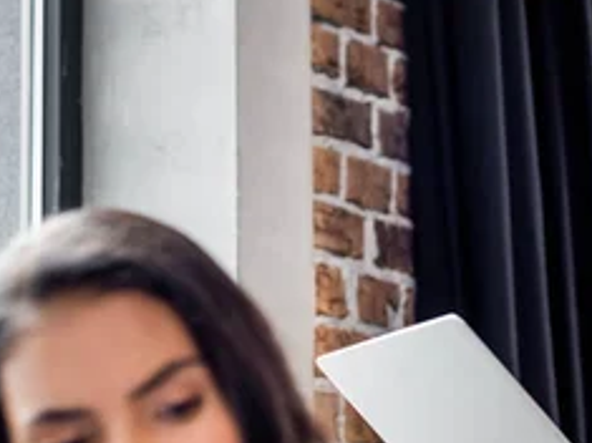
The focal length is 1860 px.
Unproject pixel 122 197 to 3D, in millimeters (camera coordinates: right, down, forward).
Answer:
(-225, -31, 2447)

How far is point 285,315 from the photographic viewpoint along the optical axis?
7.66 ft

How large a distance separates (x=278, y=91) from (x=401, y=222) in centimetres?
32

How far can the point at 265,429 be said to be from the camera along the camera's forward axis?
0.91 m

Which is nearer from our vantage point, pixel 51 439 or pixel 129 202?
pixel 51 439

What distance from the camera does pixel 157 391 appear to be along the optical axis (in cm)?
88

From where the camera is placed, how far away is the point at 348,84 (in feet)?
8.33

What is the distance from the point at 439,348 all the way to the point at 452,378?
49 mm

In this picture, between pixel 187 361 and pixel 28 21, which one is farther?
pixel 28 21

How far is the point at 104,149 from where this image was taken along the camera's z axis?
2494mm

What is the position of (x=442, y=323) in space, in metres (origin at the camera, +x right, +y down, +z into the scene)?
(0.12, 0.09, 1.56)

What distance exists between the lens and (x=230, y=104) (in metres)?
2.33

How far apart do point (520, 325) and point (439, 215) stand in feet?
0.62

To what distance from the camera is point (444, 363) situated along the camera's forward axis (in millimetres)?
1604

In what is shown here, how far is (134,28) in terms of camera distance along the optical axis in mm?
2483

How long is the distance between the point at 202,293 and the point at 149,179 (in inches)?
59.0

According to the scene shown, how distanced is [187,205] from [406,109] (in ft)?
1.41

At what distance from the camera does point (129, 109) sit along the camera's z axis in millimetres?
2465

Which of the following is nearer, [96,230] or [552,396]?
[96,230]

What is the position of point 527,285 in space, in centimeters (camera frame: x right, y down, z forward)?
(32, 9, 254)

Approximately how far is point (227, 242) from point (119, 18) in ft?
1.27
